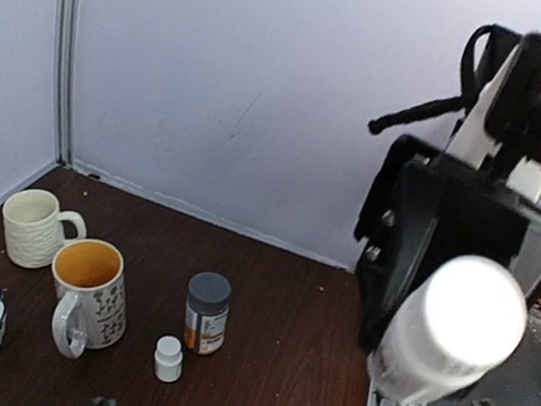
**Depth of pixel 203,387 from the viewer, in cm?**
48.8 centimetres

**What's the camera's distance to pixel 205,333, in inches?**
19.7 inches

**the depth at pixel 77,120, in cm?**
83.6 centimetres

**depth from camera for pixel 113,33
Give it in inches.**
28.4 inches

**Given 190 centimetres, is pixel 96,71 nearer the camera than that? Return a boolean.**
True

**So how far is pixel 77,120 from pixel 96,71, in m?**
0.127 metres

